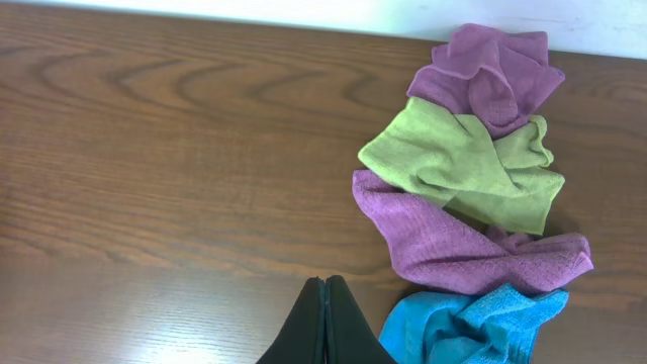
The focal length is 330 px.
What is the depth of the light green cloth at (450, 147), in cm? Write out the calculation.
Actual size ≈ 23.3 cm
Edge pixels: (390, 125), (561, 187)
Apparent size = sqrt((561 - 390)^2 + (187 - 125)^2) = 182 px
Distance from the camera = focal length * actual size / apparent size = 330 * 23.3 / 182 = 42.2 cm
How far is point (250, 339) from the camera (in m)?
0.408
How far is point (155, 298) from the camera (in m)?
0.415
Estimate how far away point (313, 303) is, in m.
0.075
